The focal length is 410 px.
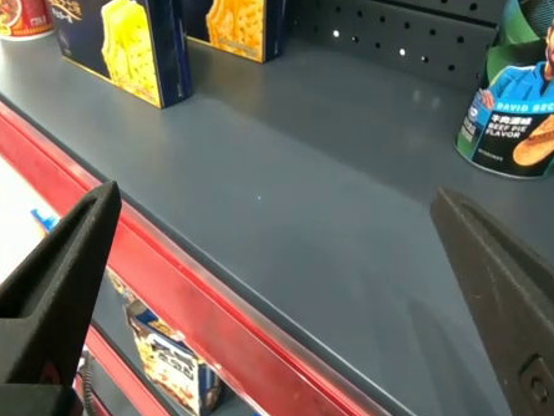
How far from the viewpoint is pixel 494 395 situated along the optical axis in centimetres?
16.2

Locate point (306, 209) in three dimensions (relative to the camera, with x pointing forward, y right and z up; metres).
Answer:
(0.231, 0.016, -0.001)

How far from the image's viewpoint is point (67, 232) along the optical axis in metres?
0.095

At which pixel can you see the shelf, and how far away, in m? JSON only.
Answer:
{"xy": [264, 172], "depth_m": 0.256}

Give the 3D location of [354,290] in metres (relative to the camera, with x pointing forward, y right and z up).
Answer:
(0.193, 0.036, -0.039)

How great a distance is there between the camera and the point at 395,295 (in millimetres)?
190

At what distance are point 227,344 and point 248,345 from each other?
15 millimetres

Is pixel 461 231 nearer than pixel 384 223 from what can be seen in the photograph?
Yes

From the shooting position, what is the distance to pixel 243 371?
193 mm

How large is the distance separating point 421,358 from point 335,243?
0.067 meters

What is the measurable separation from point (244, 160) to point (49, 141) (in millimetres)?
154

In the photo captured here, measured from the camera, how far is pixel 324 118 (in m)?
0.303

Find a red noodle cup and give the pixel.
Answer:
(10,4)

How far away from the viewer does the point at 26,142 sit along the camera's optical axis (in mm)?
305

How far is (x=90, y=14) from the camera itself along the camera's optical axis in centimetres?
33.1

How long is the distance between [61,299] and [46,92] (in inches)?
12.97

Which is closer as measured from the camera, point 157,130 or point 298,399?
point 298,399

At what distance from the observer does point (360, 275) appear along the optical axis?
7.79 inches

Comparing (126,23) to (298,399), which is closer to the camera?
(298,399)
